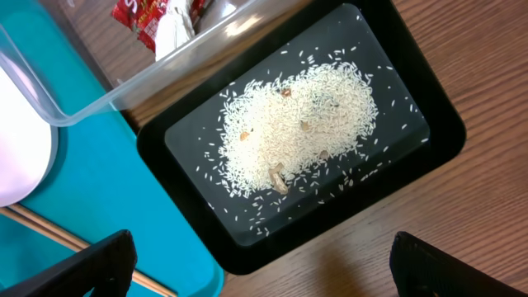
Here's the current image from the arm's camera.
The arm's lateral step to align the jaws with the black tray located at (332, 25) is 7.1cm to the right.
Measured in the wrist cam image, the black tray's vertical distance from the end effector's aim line is 7.1cm up.
Counting only the direction the gripper points, the black tray is ahead of the jaw tips by 22.6cm.
